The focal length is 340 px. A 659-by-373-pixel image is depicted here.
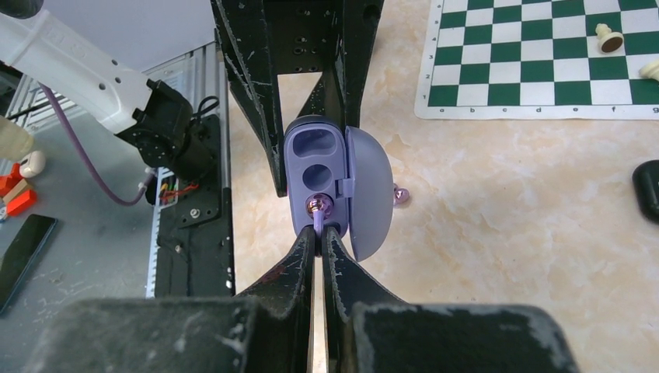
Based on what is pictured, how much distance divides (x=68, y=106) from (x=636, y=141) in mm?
995

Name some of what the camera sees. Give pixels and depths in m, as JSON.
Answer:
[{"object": "purple earbud", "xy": [318, 204], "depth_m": 0.154}, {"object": "open purple charging case", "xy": [312, 168], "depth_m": 0.153}]

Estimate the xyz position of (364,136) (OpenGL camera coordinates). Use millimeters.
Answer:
(14, 21, -134)

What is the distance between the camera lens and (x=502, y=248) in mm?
347

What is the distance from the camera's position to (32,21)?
308 mm

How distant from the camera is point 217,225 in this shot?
1.539ft

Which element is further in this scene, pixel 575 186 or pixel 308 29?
pixel 575 186

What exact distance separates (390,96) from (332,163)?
367 mm

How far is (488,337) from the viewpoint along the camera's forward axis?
1.26 inches

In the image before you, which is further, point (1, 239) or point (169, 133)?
point (1, 239)

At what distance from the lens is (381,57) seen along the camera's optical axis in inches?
20.58

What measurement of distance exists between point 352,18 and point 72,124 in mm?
786

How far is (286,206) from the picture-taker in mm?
452

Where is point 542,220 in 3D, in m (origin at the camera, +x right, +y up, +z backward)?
(0.222, -0.033, -0.348)

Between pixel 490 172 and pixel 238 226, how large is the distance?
328 mm

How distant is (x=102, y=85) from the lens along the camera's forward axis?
35.4 cm

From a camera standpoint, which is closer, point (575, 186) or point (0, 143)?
point (575, 186)

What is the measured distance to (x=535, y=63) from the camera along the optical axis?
1.421ft
